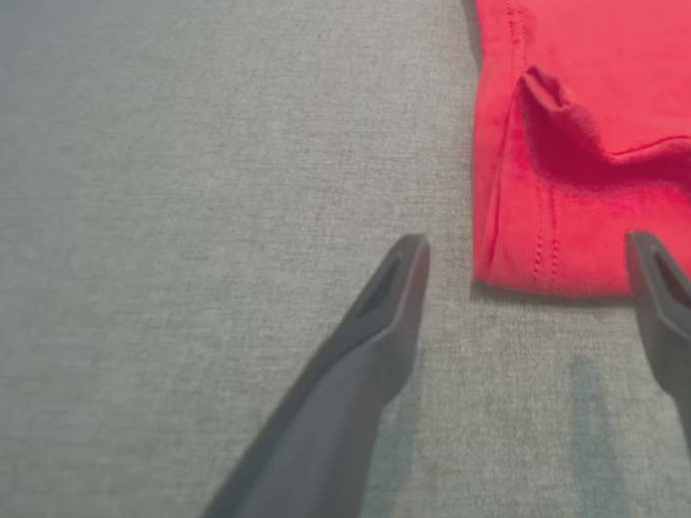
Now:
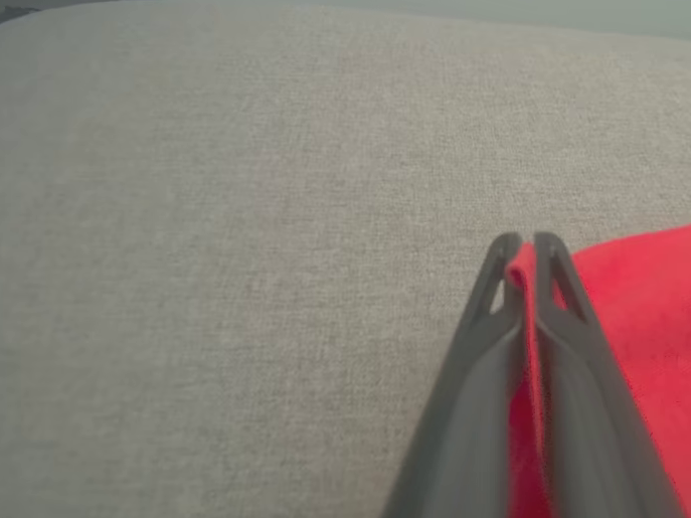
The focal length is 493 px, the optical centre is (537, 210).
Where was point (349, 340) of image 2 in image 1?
[383, 65]
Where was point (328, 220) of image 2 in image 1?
[374, 9]
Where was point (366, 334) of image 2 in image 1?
[395, 63]
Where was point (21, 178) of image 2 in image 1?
out of view
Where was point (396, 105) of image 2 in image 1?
out of view
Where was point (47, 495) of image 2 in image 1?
[189, 118]
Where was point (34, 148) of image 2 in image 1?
out of view
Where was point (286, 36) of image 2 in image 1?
out of view
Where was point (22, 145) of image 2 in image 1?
out of view
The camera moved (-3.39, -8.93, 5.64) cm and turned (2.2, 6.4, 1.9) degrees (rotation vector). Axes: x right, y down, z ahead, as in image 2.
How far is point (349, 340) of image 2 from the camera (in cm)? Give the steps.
In image 1: (383, 65)
Lens distortion: small
With the camera's turn undone = (383, 65) rotated by (-2.2, -6.4, -1.9) degrees = (317, 86)
Disparity in y = 86 − 340 = -254 px
Pixels from centre = 86 − 210 = -124 px
Depth = (focal length × move down − pixels from centre × move ahead) ÷ disparity = (493 × (-8.93) − (-124) × 5.64) ÷ (-254) = (-4402.49 − (-699.36)) ÷ (-254) = -3703.13 ÷ (-254) = 14.6 cm
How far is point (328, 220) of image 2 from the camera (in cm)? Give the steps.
In image 1: (374, 9)
Lens distortion: small
With the camera's turn undone = (374, 9) rotated by (-2.2, -6.4, -1.9) degrees = (307, 29)
Disparity in y = 29 − 220 = -191 px
Pixels from centre = 29 − 210 = -181 px
Depth = (focal length × move down − pixels from centre × move ahead) ÷ disparity = (493 × (-8.93) − (-181) × 5.64) ÷ (-191) = (-4402.49 − (-1020.84)) ÷ (-191) = -3381.65 ÷ (-191) = 17.7 cm
